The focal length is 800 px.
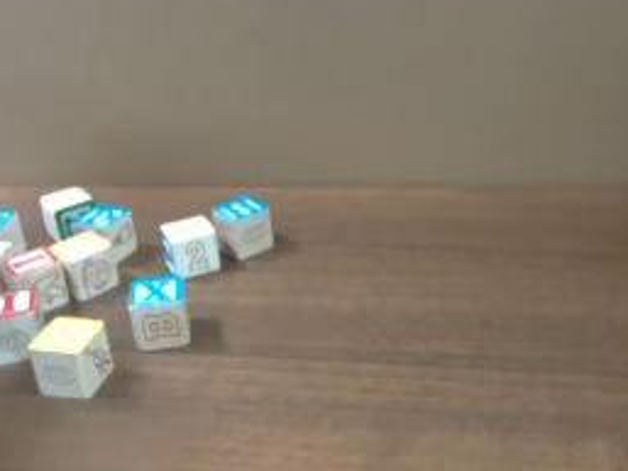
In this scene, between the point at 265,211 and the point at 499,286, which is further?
the point at 265,211

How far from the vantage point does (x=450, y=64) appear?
576 millimetres

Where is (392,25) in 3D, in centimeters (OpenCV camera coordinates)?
(5.8, -15.3, 57.0)

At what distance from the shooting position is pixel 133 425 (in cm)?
39.3

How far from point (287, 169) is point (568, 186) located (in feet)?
0.726

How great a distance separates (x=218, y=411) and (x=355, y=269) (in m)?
0.152

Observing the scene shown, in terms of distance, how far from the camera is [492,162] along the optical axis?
0.607m

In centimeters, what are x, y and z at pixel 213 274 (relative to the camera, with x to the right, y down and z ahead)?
(-6.4, 2.5, 52.1)

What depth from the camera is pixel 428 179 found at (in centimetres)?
62.3

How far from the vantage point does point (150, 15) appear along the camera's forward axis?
601mm

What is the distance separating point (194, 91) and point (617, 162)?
0.330m

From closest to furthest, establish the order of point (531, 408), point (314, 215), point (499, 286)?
point (531, 408)
point (499, 286)
point (314, 215)

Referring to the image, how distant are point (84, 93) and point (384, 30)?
247 mm

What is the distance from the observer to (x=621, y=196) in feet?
1.884

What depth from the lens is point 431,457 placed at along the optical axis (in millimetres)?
356

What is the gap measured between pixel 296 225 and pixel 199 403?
198 mm

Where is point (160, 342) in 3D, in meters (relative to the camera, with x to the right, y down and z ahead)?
(-0.085, 0.059, 0.449)

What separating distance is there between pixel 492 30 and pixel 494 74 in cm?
3.3

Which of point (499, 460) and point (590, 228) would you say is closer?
point (499, 460)

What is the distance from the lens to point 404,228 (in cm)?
55.7

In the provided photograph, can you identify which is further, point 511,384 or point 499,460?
point 511,384

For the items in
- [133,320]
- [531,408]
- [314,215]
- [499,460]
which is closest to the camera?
[499,460]

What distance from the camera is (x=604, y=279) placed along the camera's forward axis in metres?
0.476
